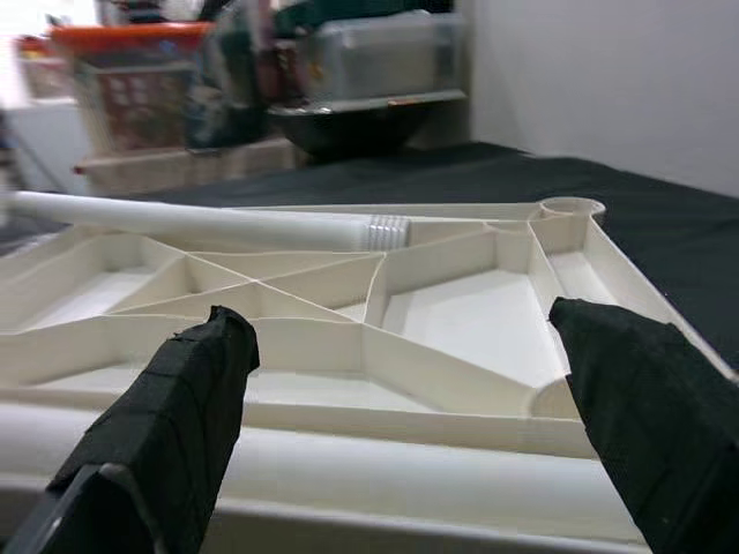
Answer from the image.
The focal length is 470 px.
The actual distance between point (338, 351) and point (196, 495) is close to 168 millimeters.
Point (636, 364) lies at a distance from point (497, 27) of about 896 millimeters.
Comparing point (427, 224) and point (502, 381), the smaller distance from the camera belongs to point (502, 381).
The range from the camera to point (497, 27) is 828 millimeters.
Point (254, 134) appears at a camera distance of 1070 millimeters.
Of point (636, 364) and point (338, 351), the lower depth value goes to point (636, 364).
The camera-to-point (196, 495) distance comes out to 73 millimeters.
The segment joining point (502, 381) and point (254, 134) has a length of 1010 millimeters.
